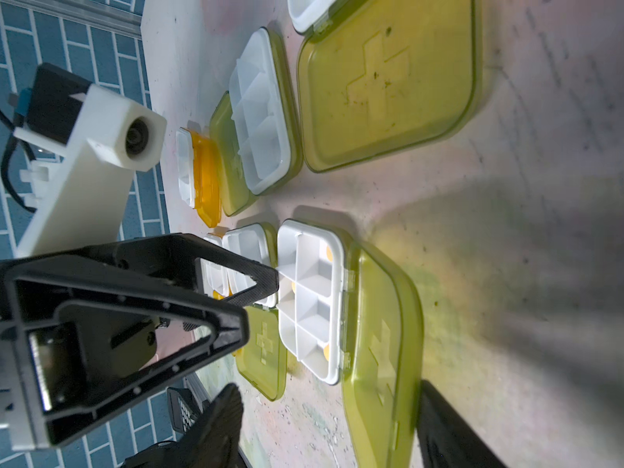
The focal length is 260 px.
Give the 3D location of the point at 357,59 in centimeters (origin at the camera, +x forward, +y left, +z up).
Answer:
(13.4, -2.3, 8.2)

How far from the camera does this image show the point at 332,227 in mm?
164

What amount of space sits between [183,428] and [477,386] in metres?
0.738

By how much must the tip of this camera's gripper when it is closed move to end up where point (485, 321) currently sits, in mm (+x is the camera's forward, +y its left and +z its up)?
(8, -66, 21)

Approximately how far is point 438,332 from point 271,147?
0.490 feet

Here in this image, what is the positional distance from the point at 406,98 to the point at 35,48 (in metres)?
0.728

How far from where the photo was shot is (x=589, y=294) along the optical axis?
78 millimetres

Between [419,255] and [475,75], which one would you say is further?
[419,255]

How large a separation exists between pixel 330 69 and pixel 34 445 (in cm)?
20.2

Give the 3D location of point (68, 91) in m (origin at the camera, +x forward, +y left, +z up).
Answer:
(0.132, 0.118, 0.064)

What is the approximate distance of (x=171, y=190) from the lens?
1.802 ft

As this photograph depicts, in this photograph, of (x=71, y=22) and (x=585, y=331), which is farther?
(x=71, y=22)

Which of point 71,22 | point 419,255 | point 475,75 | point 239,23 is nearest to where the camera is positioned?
point 475,75

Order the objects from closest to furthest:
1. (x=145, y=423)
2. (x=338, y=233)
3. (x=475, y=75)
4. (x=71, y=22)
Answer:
(x=475, y=75) < (x=338, y=233) < (x=71, y=22) < (x=145, y=423)

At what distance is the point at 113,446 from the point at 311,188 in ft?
2.597

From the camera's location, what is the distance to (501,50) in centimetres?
8.8

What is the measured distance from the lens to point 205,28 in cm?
29.3

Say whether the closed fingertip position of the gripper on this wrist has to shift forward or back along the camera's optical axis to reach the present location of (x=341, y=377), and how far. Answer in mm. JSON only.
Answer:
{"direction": "forward", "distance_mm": 61}

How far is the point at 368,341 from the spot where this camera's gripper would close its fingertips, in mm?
43

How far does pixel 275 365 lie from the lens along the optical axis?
239 millimetres

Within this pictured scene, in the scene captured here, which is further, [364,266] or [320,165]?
[320,165]

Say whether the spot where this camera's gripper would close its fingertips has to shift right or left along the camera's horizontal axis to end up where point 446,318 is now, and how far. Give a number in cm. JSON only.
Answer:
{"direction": "right", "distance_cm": 5.7}

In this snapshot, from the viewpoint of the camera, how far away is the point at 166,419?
0.673 m

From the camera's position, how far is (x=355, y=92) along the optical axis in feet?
0.454

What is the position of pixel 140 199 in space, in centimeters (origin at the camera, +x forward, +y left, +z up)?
(63.9, 40.7, 7.6)

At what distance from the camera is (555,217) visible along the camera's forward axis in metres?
0.082

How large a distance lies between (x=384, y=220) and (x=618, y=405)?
9.8 cm
